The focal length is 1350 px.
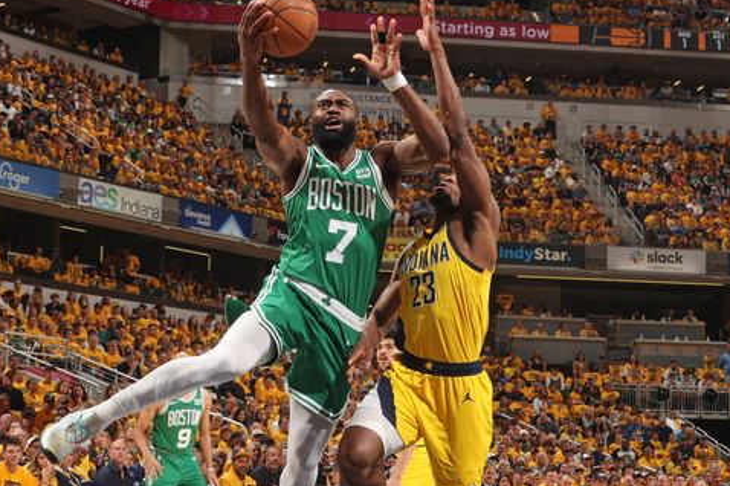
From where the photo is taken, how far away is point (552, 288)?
41857 mm

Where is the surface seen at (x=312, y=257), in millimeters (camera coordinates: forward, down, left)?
(6365, 68, 248)

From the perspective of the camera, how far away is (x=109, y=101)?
36.2 m

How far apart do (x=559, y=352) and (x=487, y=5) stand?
13311 mm

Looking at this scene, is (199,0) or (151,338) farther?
(199,0)

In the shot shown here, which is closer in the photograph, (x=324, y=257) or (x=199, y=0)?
(x=324, y=257)

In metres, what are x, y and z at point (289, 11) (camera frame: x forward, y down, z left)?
(6.43, -1.10, 0.36)

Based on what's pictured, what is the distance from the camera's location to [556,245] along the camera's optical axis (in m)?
37.9

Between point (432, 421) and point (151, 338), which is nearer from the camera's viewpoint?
point (432, 421)

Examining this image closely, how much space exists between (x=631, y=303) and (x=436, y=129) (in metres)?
36.7

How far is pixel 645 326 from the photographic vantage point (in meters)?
37.7

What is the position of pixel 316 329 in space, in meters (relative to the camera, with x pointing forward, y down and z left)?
(6.30, 0.40, 0.22)

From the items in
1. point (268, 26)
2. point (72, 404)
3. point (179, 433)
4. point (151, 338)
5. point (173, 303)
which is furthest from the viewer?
point (173, 303)

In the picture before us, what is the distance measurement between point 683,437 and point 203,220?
12223 millimetres

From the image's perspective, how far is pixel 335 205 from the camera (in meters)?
6.43

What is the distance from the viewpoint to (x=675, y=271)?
38.3 m

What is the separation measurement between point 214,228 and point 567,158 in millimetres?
13850

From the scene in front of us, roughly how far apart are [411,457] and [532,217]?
2858 cm

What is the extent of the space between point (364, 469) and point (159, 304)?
24958 millimetres

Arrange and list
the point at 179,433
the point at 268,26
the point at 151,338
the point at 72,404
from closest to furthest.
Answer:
the point at 268,26, the point at 179,433, the point at 72,404, the point at 151,338

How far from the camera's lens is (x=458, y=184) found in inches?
274

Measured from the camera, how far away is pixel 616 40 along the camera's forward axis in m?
43.6

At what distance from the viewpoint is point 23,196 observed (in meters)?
28.9
